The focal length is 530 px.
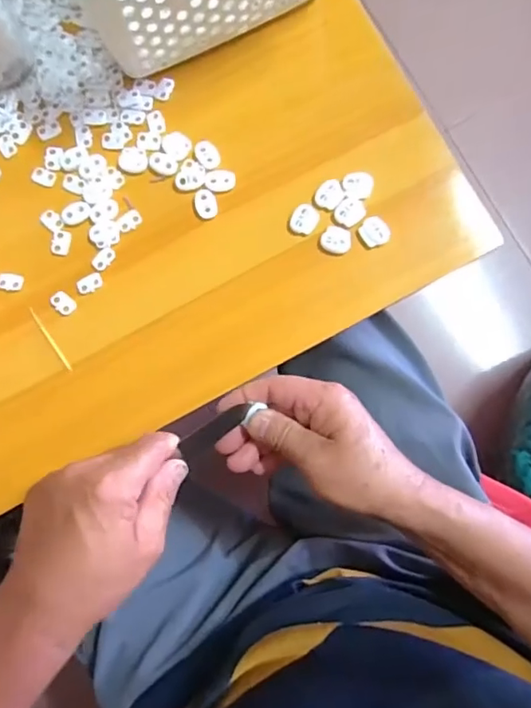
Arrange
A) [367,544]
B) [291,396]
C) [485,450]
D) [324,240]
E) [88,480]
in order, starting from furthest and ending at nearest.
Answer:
[485,450] → [367,544] → [324,240] → [291,396] → [88,480]

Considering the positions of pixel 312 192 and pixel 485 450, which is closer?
pixel 312 192

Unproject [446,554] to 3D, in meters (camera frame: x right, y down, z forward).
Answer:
(0.118, 0.130, 0.344)

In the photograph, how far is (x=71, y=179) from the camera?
16.34 inches

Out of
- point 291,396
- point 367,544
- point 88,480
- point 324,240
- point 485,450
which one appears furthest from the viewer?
point 485,450

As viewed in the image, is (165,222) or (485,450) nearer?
(165,222)

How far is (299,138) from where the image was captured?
0.440m

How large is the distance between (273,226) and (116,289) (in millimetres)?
130

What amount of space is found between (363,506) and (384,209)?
219 millimetres

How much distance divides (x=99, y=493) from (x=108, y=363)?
0.421 feet

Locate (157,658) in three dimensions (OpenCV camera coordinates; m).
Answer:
(-0.092, 0.261, 0.453)

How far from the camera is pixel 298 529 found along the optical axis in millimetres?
500

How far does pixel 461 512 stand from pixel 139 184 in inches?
12.97

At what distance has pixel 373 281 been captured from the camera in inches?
15.75

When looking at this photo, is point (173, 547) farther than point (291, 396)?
Yes

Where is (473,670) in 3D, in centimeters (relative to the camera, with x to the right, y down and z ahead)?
(11.4, 17.4, 29.2)

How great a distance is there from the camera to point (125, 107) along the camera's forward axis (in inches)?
16.54

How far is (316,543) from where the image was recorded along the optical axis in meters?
0.464

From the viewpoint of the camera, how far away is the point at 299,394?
0.356 meters

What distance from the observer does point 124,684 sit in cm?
44.7

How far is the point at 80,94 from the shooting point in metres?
0.420

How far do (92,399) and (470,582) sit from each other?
29.6 cm

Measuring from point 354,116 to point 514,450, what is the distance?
469 mm
